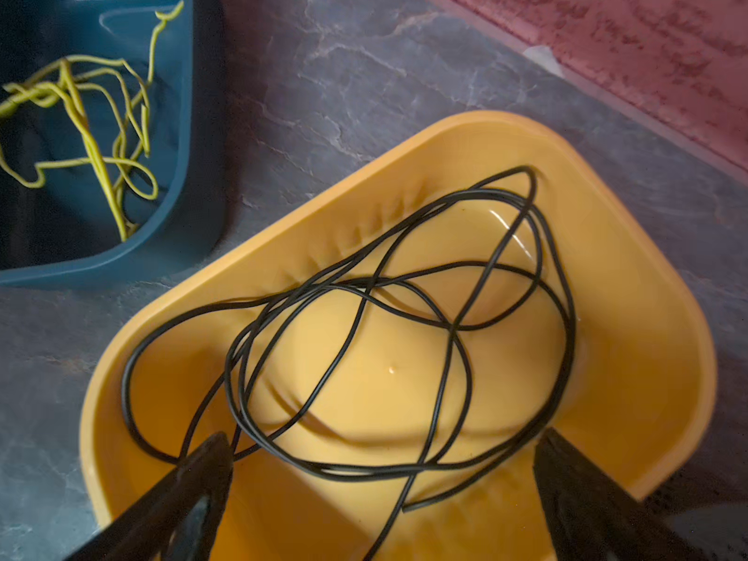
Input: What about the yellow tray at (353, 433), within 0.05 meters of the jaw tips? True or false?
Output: false
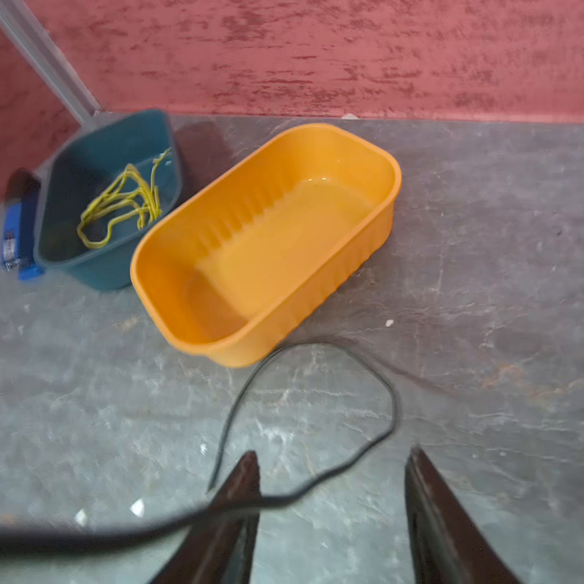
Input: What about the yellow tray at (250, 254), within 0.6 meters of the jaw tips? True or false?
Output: true
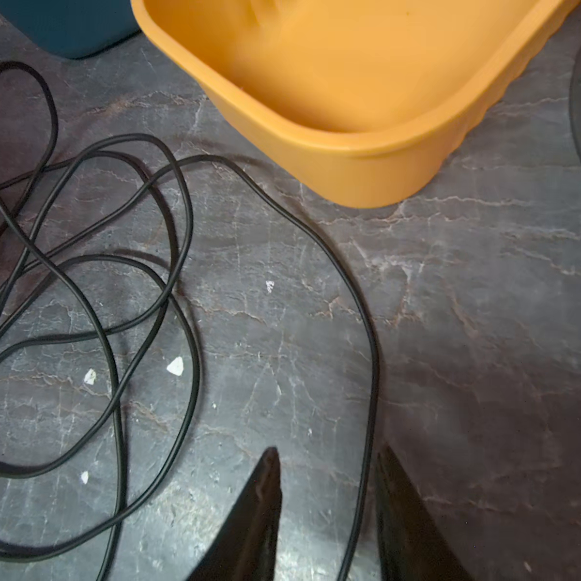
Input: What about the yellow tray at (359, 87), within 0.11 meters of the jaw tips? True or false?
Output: false
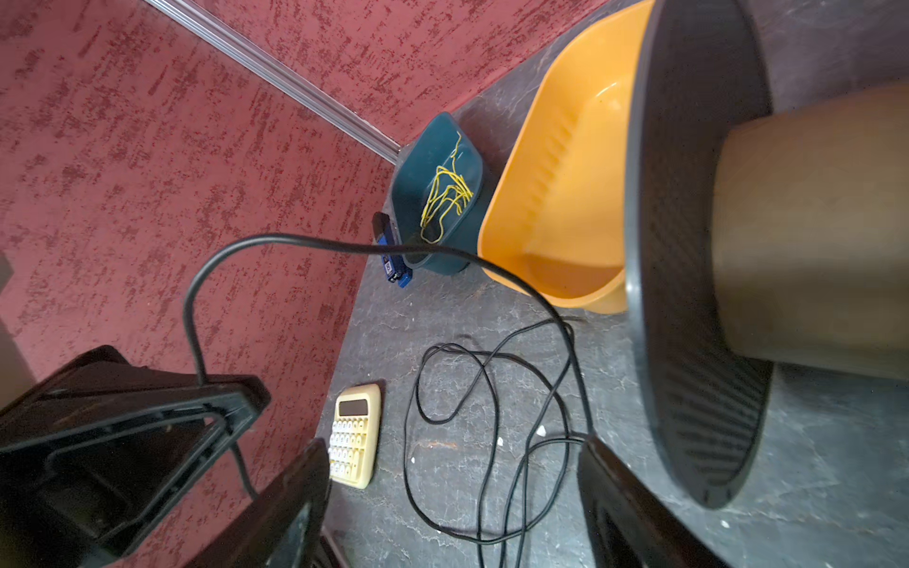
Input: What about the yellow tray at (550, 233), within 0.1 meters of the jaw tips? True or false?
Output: false
